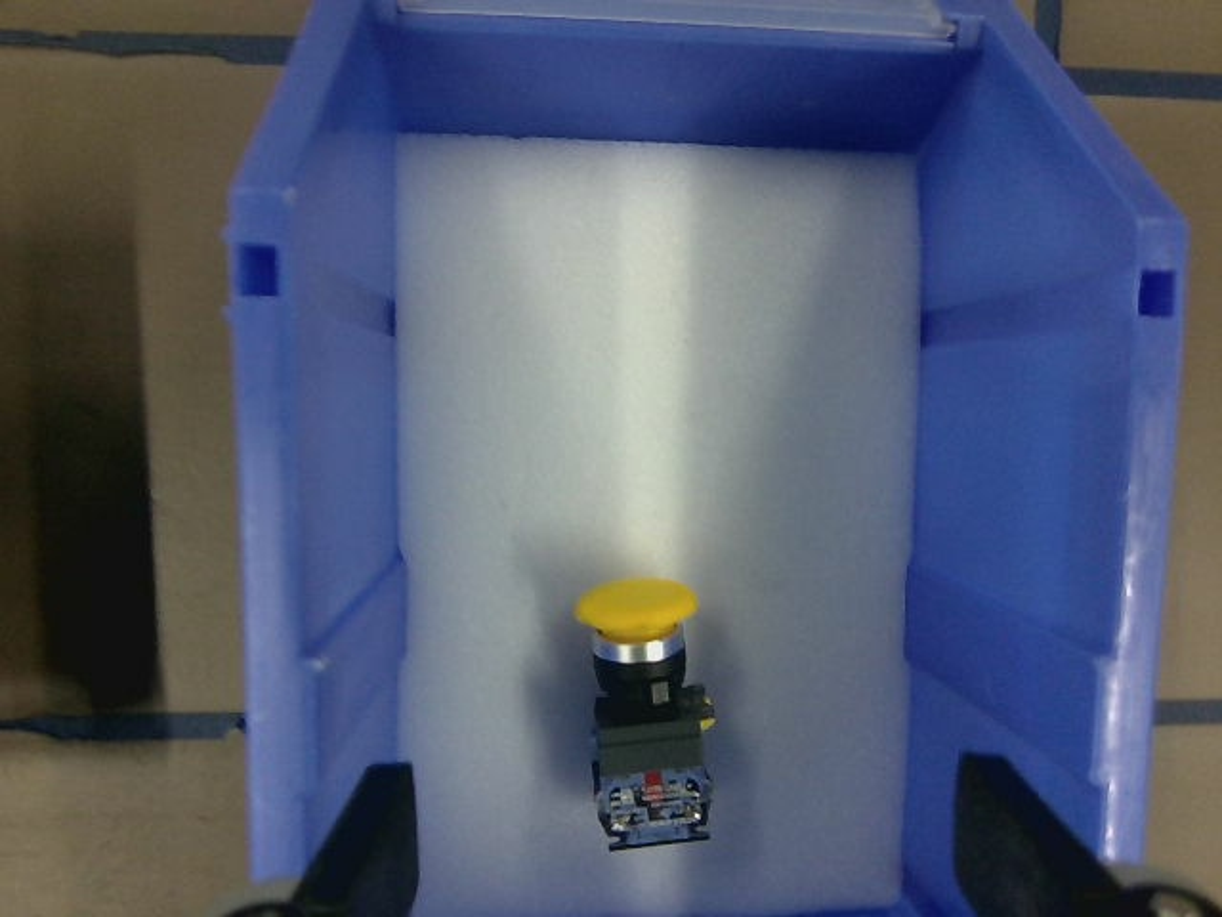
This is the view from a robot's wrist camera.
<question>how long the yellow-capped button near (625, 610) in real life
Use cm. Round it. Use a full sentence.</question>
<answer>From one end to the other, the yellow-capped button near (625, 610) is roughly 4 centimetres.</answer>
